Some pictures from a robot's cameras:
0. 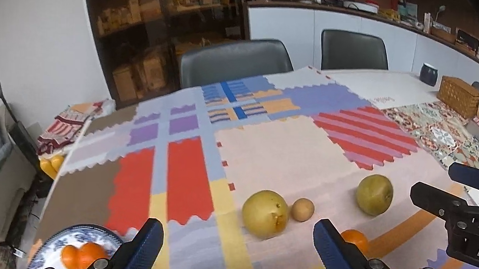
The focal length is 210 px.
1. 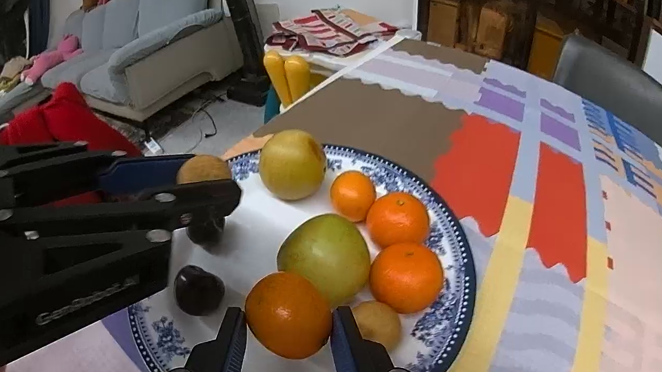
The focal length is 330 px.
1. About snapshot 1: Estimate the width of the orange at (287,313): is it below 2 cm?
no
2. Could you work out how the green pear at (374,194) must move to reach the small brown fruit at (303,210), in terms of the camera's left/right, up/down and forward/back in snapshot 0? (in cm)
left 8.1 cm, down 1.6 cm, forward 1.9 cm
